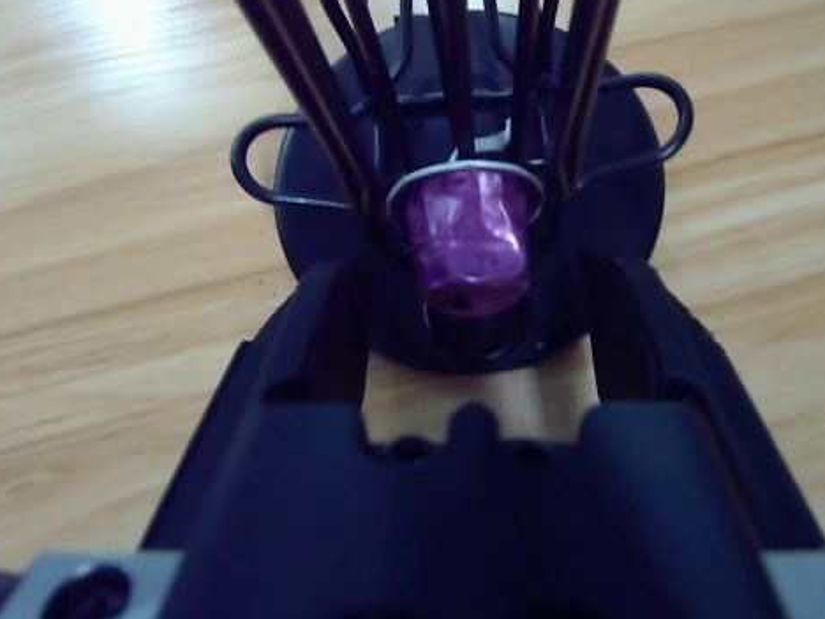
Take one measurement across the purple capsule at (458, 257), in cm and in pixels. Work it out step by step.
Actual size ≈ 3.2 cm
Opposite edges: (453, 316), (468, 158)
Apparent size = √((468 − 453)² + (316 − 158)²) = 159 px
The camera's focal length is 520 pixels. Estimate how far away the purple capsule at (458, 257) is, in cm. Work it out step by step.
Distance = focal length × actual size ÷ apparent size = 520 × 3.2 ÷ 159 = 10.5 cm
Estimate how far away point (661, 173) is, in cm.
14.3
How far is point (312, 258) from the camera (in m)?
0.143
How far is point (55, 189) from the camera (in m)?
0.160
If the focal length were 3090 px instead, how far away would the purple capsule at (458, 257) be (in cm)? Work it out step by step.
Distance = focal length × actual size ÷ apparent size = 3090 × 3.2 ÷ 159 = 62.2 cm
